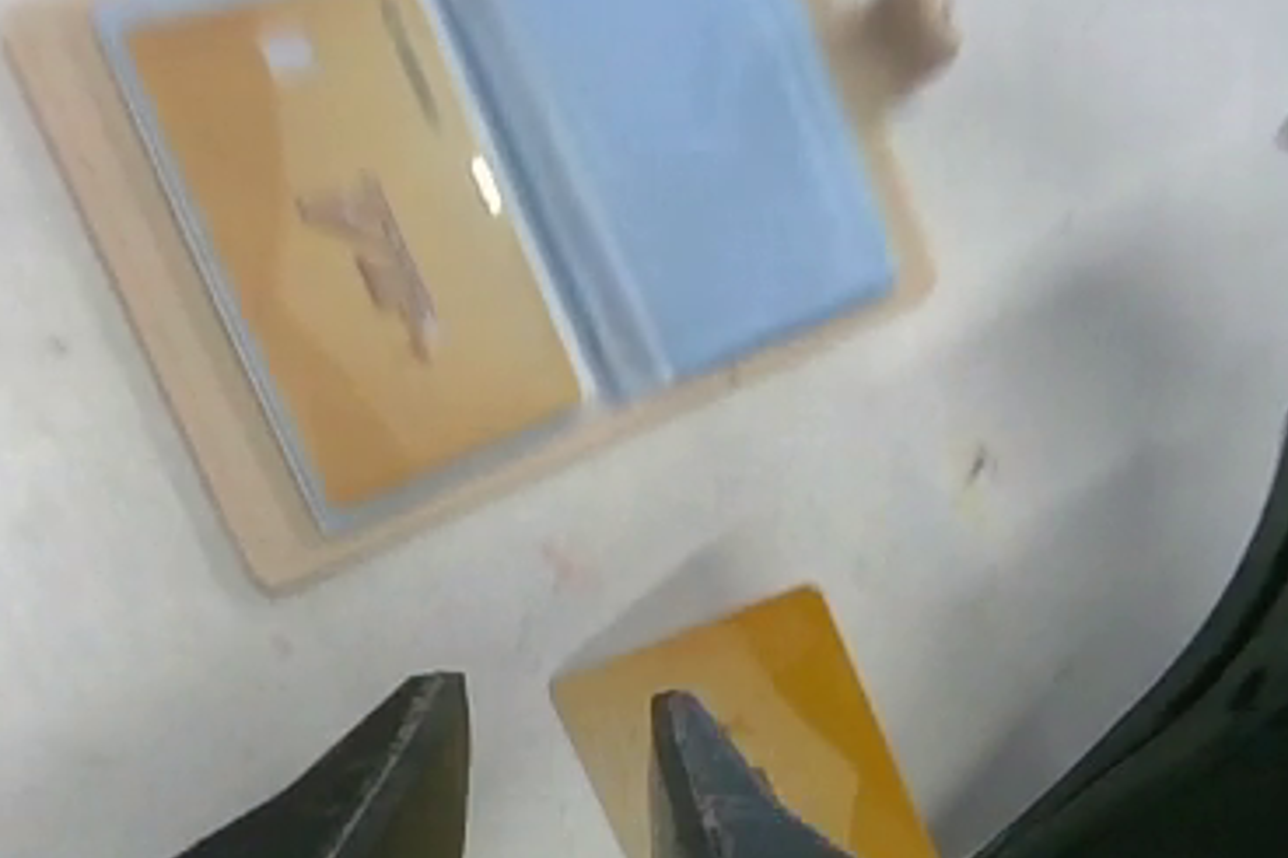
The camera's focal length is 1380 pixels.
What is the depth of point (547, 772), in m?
0.255
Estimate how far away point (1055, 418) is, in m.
0.308
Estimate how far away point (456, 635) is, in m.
0.250
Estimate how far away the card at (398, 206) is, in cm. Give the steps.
Physical span ≈ 5.5 cm
Edges: (219, 277), (499, 167)
Span in pixels = √((499 − 219)² + (277 − 167)²) = 301 px
Depth = focal length × physical span ÷ span in pixels = 1380 × 5.5 ÷ 301 = 25.2 cm
